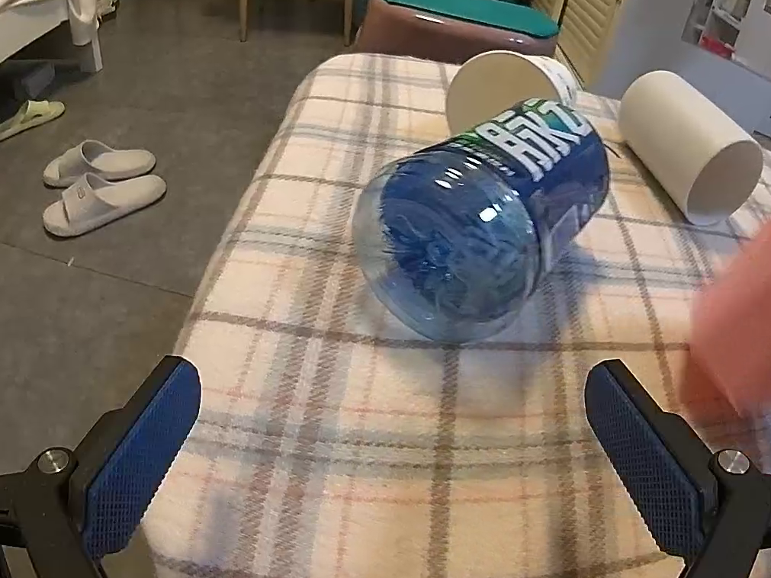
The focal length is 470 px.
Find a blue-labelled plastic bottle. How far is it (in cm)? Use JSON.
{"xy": [461, 227], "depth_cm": 14.4}
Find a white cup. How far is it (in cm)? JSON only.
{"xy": [703, 158], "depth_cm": 23.0}
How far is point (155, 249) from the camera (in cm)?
85.3
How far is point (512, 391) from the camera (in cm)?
16.4
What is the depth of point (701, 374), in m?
0.18
